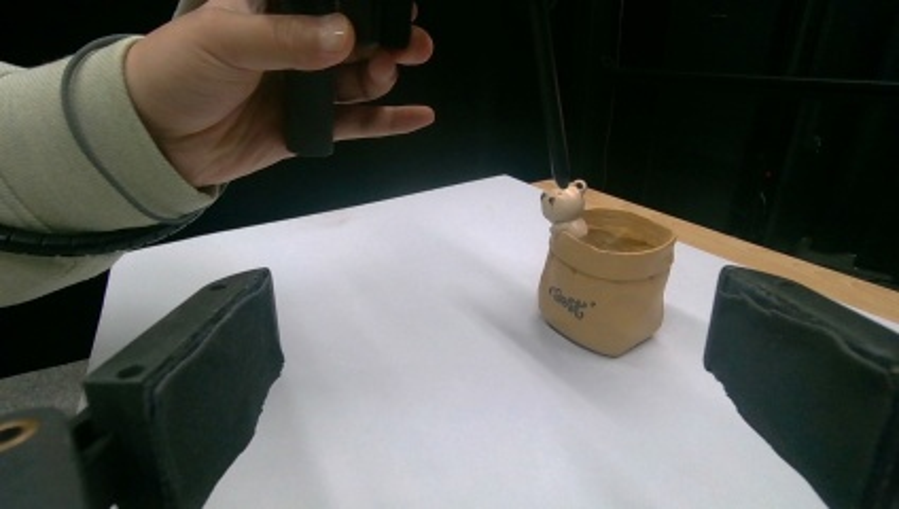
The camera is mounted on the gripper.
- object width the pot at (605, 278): 76 millimetres
